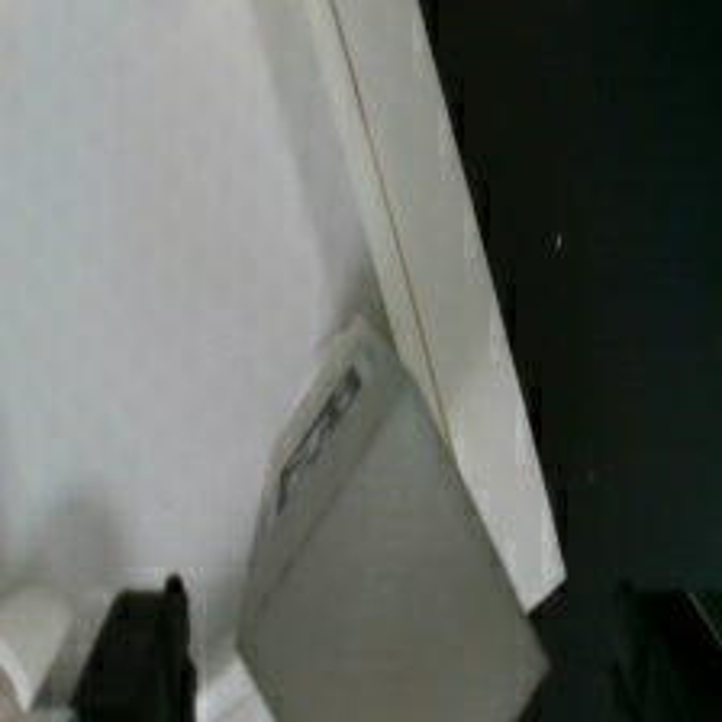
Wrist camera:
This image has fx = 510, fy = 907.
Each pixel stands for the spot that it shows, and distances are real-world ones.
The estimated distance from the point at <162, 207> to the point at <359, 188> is 69 mm.
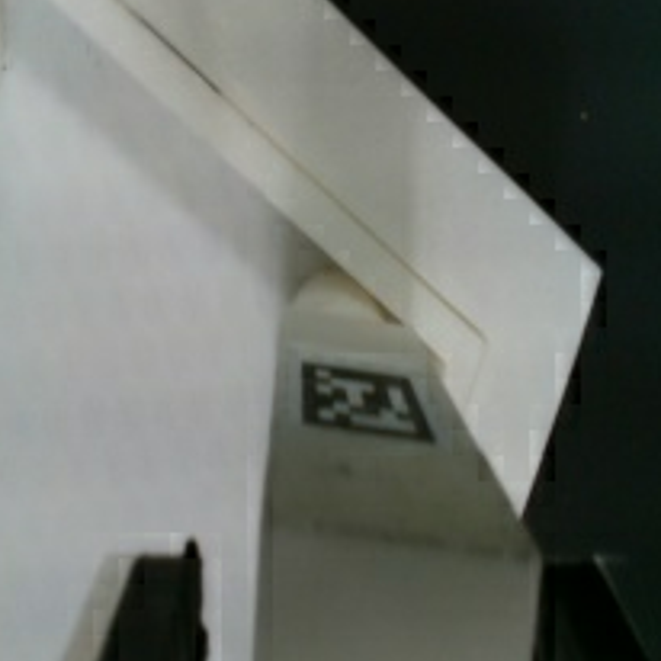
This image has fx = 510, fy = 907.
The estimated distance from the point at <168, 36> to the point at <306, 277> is 51 mm.
